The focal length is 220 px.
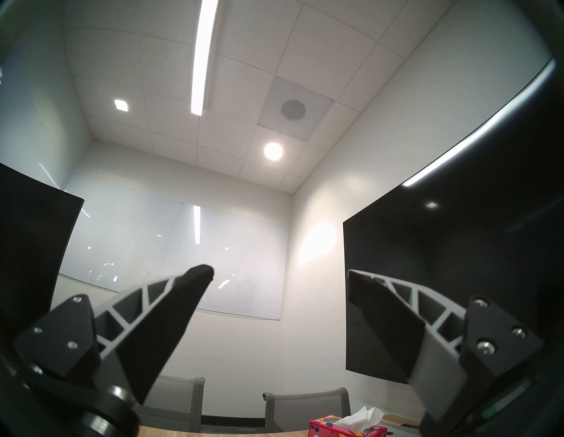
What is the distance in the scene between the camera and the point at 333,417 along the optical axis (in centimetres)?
62.6

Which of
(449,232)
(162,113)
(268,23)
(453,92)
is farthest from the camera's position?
(162,113)

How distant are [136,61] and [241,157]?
5.006 ft

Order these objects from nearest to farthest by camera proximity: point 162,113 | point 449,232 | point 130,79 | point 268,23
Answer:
point 449,232, point 268,23, point 130,79, point 162,113

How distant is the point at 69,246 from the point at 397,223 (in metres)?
3.123

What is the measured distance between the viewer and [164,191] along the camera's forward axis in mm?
2692

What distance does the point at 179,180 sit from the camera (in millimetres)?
2826

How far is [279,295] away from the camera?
2.648 m

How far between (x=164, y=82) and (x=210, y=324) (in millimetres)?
2533

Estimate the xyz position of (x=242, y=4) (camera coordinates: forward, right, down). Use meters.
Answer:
(1.260, -0.260, -1.471)

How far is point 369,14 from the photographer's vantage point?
1.217 m

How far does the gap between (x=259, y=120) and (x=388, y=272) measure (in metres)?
1.889

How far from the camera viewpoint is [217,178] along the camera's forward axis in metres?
3.056

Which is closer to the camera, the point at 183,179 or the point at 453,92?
the point at 453,92

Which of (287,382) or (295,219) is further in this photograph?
(295,219)

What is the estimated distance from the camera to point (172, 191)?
8.954 feet

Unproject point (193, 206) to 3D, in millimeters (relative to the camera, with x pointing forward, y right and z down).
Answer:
(2751, -1112, -100)

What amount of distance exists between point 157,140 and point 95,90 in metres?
0.920

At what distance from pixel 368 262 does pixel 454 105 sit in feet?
3.256

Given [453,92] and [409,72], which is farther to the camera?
[409,72]

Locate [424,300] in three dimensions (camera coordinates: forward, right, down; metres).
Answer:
(0.072, 0.054, 0.032)

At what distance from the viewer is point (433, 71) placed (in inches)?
45.71

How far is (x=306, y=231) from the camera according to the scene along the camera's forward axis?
2.500 metres
